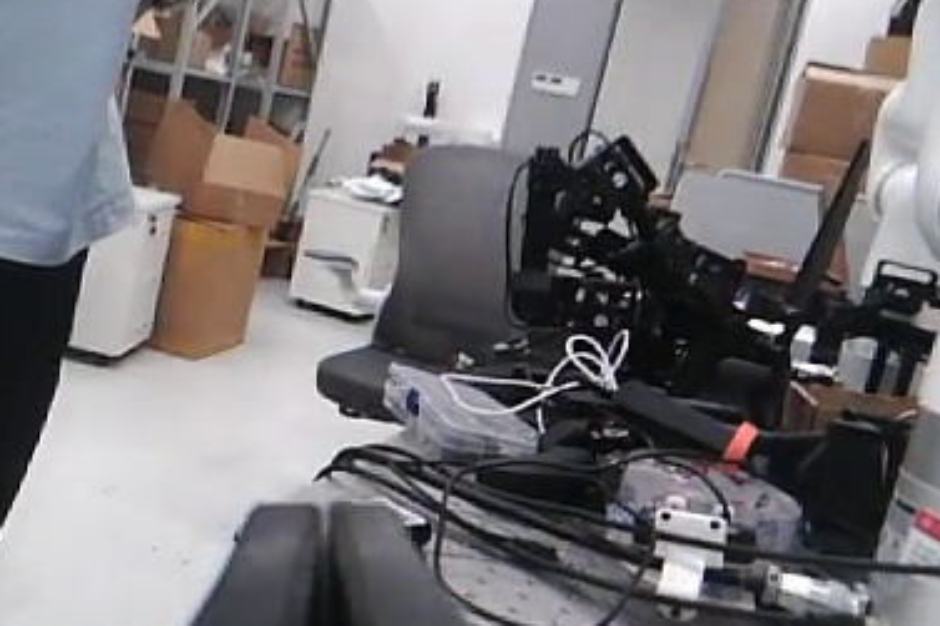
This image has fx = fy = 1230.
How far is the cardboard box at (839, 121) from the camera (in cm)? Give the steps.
Actual size ≈ 22.8 cm
Edges: (832, 157), (851, 69)
Size in the image = sqrt((851 - 832)^2 + (157 - 69)^2) = 90 px
Distance = focal length * actual size / size in the image = 1230 * 22.8 / 90 = 311.6 cm
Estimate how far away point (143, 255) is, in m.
3.786
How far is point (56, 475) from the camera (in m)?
2.811
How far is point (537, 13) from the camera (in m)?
6.284
